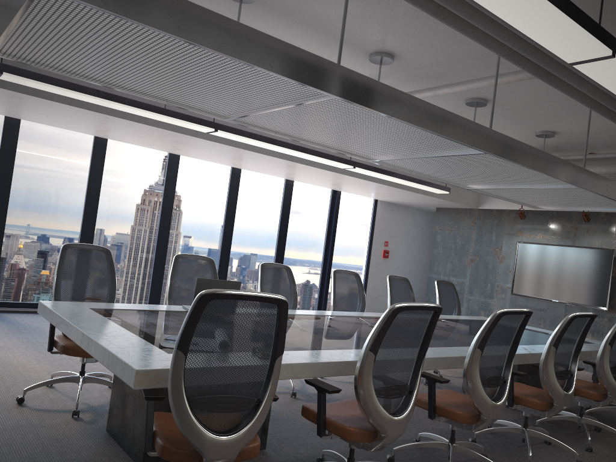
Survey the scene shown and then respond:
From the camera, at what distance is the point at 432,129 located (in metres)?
3.78

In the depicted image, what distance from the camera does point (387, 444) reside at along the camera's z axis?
285 cm

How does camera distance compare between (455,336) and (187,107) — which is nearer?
(187,107)

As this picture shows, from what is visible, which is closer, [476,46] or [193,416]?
[193,416]

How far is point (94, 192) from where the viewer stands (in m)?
7.75

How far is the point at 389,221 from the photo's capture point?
11.5 metres

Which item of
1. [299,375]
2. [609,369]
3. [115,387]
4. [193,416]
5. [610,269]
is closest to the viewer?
[193,416]

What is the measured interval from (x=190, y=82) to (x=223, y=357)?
1884mm

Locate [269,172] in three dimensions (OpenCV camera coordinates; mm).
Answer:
(-652, -986, 8969)

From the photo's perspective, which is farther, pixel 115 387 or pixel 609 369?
pixel 609 369

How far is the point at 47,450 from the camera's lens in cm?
311

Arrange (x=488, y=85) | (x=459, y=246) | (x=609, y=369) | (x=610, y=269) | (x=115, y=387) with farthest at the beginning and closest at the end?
(x=459, y=246) → (x=610, y=269) → (x=488, y=85) → (x=609, y=369) → (x=115, y=387)

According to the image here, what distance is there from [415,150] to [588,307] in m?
5.51

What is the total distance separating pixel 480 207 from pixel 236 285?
23.7 ft

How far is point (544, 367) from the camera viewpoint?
3913 millimetres

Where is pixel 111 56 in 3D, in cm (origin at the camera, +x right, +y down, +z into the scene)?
(-113, -100, 308)

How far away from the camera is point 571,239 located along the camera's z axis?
29.0 ft

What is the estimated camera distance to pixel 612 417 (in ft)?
18.6

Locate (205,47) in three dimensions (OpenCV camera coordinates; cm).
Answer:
(-51, -92, 267)

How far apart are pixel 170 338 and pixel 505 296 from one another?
799 cm

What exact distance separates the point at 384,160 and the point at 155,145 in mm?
3884

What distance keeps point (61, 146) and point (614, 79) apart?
688 cm

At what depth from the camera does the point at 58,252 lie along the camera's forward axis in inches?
296
